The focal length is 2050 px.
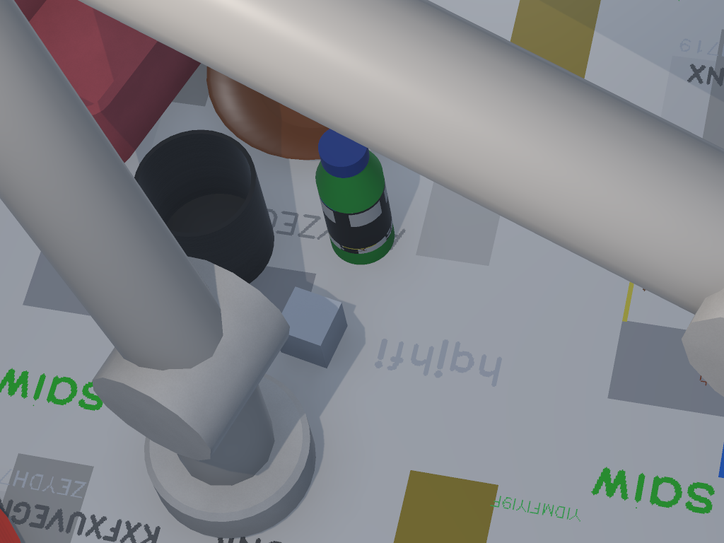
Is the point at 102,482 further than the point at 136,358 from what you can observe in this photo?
Yes

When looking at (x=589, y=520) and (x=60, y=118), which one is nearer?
(x=60, y=118)

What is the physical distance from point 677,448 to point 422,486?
0.157 meters

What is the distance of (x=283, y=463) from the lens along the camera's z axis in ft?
4.033

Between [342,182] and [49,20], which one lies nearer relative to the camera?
[342,182]

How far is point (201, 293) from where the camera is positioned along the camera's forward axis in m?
1.090

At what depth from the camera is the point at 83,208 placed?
991 millimetres

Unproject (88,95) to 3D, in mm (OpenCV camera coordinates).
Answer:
(-189, -122, 1412)

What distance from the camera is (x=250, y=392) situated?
113.8cm

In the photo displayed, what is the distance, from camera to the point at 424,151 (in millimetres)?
755

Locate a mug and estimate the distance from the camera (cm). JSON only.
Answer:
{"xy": [207, 196], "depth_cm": 136.1}

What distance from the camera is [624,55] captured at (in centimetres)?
138.4

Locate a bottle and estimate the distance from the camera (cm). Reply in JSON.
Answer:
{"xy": [353, 200], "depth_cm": 125.9}

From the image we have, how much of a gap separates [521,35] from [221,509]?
1.319 ft

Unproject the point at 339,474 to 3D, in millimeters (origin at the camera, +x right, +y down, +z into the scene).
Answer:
(-14, 125, 1260)

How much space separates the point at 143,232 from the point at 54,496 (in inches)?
11.93

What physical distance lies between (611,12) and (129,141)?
340 mm

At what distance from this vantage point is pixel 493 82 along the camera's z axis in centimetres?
74.5

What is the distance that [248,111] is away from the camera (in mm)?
1382
